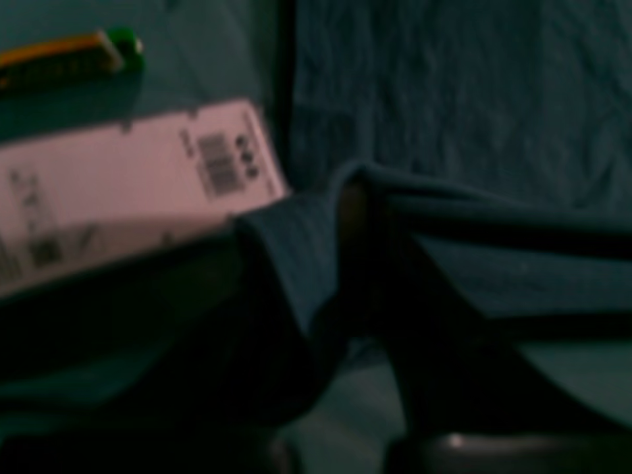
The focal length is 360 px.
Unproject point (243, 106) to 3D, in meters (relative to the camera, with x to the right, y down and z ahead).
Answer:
(-0.026, -0.048, 0.136)

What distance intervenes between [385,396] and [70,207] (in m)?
0.134

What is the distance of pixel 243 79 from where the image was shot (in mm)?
160

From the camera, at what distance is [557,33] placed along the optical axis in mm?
204

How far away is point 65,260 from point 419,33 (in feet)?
0.609

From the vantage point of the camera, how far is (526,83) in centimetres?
19.0

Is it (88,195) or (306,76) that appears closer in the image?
(88,195)

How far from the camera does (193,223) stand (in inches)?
5.13

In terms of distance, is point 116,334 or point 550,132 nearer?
point 116,334

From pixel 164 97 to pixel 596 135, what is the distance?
229mm

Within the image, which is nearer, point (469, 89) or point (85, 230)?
point (85, 230)

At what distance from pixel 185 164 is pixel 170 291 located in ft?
0.148

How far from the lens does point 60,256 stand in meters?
0.121

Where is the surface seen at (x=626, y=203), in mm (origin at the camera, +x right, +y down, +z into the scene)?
(180, -19, 190)

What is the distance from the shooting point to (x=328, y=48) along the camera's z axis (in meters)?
0.172

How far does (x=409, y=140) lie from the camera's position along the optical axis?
16.7 centimetres

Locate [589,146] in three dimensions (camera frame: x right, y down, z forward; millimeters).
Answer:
(158, -52, 191)

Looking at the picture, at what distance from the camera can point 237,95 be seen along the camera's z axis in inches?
6.24

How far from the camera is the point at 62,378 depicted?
4.80 inches

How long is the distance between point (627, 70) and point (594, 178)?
83 mm
